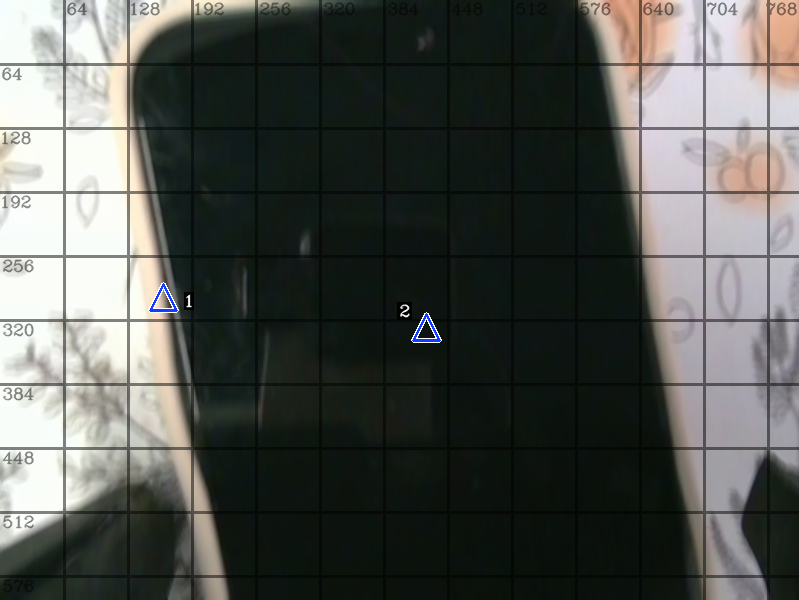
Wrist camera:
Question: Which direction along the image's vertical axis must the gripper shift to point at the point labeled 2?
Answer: Up

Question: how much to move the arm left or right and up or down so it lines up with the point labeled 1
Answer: 4.9 centimetres left / 2.8 centimetres up

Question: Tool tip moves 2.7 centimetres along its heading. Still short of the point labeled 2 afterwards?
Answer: No

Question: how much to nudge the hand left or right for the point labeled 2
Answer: 0.8 centimetres left

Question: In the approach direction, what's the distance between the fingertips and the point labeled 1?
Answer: 1.5 centimetres

